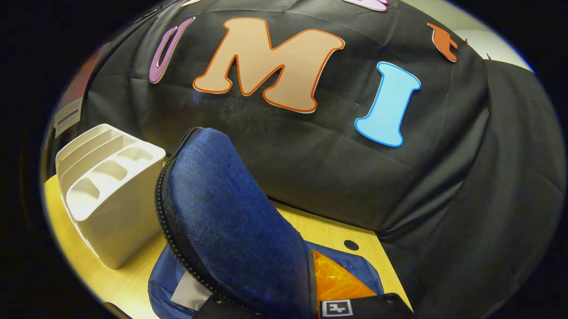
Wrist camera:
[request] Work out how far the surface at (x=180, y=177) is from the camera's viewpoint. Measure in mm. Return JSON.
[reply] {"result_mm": 71}
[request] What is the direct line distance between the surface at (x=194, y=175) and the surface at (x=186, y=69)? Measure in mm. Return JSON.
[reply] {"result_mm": 566}
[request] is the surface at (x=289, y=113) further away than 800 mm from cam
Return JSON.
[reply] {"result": false}
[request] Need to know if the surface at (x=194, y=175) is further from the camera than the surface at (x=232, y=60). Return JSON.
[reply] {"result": false}
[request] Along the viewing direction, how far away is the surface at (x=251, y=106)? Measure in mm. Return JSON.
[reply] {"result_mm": 464}
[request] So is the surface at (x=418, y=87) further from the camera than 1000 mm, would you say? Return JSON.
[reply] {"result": false}
